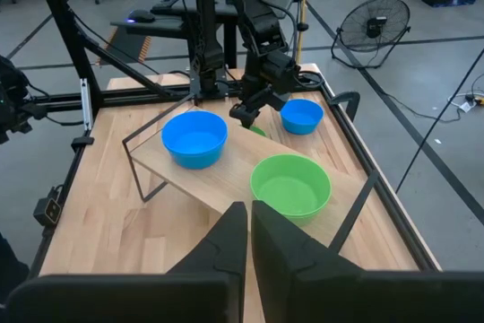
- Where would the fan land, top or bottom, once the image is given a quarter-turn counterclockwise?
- Top.
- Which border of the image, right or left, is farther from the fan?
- Left.
